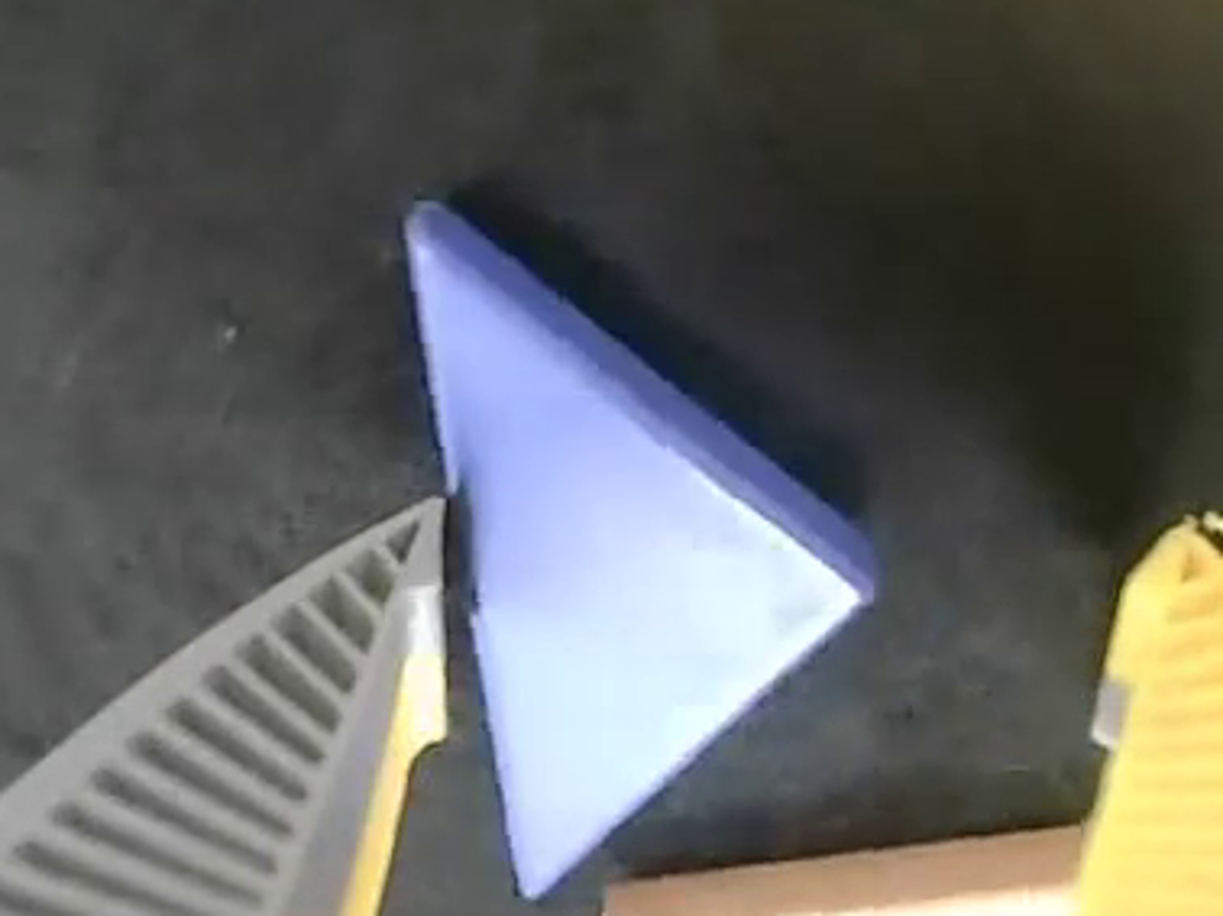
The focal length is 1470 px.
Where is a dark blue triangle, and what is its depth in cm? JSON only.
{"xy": [651, 571], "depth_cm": 12.0}
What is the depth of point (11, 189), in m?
0.123
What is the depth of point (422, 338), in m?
0.123
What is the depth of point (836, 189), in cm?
11.4
